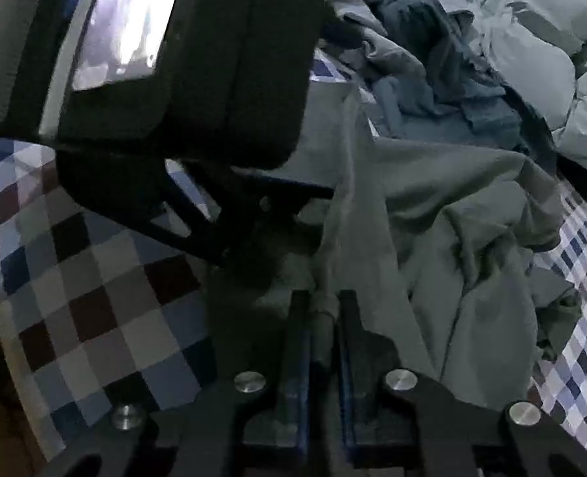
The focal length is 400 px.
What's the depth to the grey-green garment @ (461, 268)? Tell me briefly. The depth is 22.3 centimeters.
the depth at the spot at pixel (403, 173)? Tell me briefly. Maybe 25.9 centimeters.
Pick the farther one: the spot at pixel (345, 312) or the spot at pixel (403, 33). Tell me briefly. My answer is the spot at pixel (403, 33).
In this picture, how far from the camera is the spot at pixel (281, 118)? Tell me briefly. 7.1 centimeters from the camera.
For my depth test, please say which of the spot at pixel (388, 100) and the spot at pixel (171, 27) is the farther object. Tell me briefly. That would be the spot at pixel (388, 100).
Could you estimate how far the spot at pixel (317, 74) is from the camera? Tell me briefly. Looks like 33.8 centimeters.
